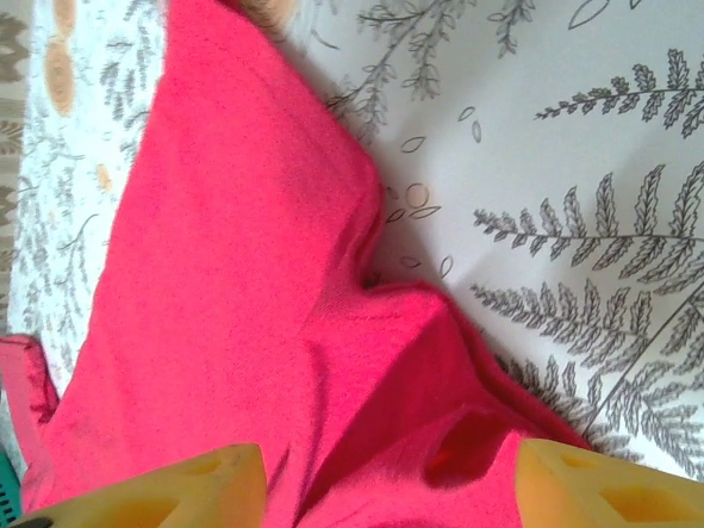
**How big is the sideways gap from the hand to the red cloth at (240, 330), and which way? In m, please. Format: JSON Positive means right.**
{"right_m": -0.060}

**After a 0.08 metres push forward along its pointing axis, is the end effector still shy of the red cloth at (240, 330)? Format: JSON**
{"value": true}

